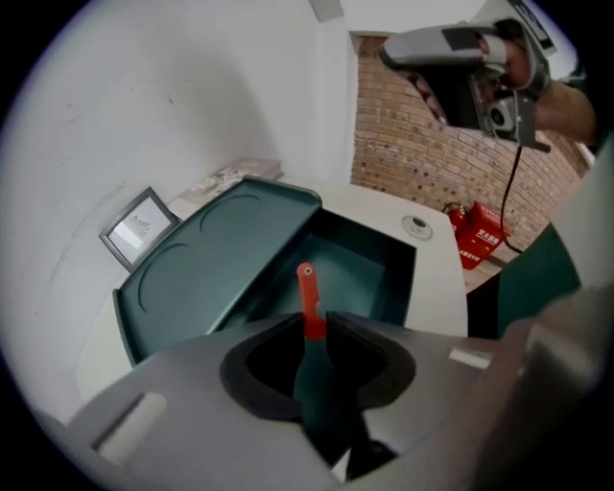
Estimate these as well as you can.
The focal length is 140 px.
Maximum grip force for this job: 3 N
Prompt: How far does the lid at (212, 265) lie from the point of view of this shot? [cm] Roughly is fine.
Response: 12 cm

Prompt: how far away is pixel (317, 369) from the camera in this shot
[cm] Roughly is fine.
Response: 12 cm

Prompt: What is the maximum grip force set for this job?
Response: The maximum grip force is set to 3 N.

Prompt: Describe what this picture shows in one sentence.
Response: A gripper holds a small red-orange object above an open dark green box on a white table, with a picture frame to the left and a hand holding a grey device at the upper right.

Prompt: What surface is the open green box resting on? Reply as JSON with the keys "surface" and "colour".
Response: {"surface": "table", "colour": "white"}

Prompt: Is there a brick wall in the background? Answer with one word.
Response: Yes

